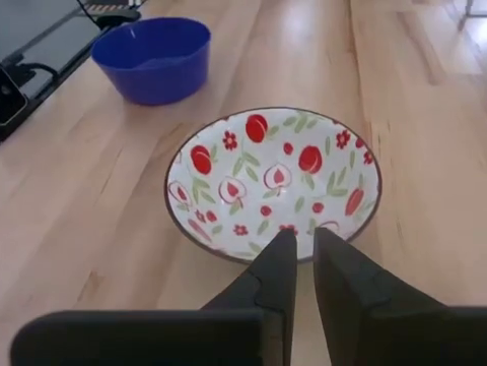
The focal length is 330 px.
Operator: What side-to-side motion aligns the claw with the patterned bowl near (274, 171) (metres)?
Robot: Left by 0.013m.
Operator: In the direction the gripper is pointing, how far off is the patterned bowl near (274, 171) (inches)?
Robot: 5.1in.
